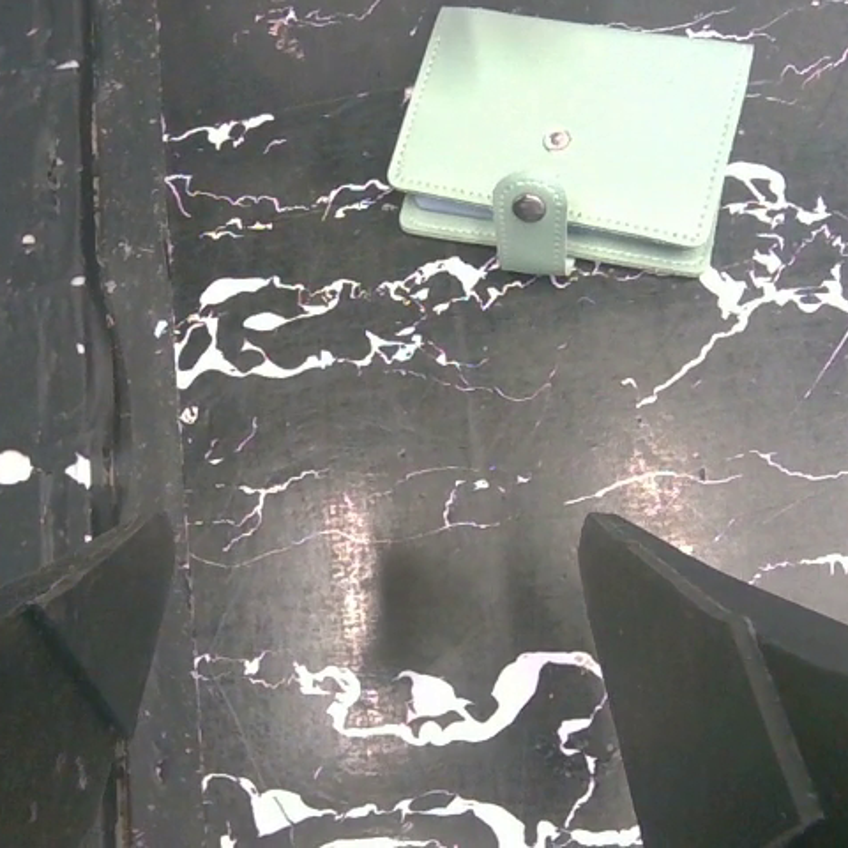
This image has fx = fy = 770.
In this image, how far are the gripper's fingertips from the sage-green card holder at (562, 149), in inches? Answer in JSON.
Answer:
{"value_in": 6.2}
